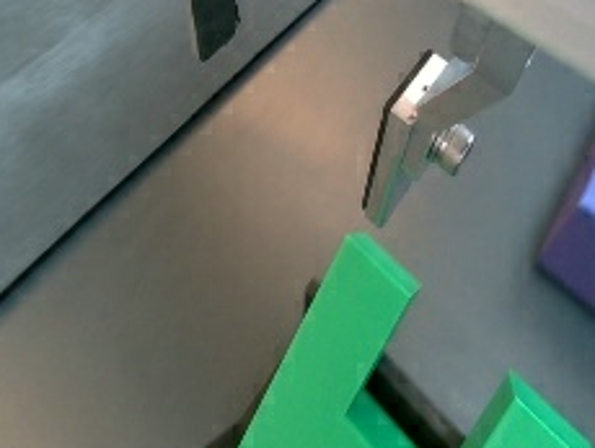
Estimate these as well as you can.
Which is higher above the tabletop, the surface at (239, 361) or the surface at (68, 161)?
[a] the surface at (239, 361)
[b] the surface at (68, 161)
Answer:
[b]
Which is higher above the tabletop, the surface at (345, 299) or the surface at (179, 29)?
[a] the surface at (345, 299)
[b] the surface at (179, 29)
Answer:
[a]
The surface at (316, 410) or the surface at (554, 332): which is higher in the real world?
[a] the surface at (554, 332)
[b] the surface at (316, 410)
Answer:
[b]
